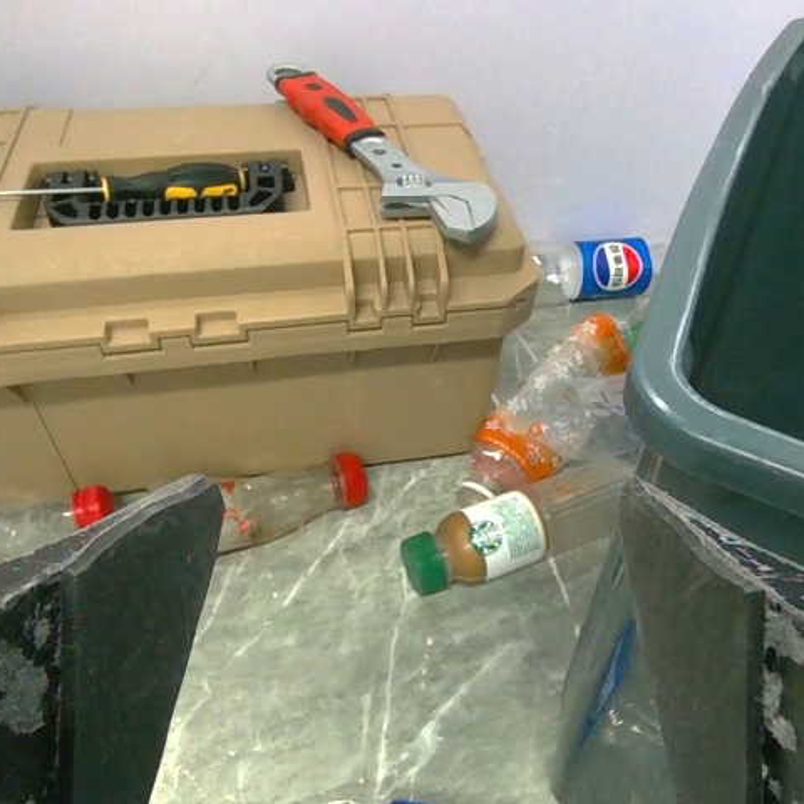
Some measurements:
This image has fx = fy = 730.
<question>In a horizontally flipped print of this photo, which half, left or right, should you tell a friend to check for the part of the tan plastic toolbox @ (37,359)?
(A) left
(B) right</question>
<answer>B</answer>
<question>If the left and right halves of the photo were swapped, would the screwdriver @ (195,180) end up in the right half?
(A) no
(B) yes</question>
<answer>B</answer>
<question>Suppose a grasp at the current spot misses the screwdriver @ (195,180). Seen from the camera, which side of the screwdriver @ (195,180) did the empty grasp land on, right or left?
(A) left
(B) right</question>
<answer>B</answer>
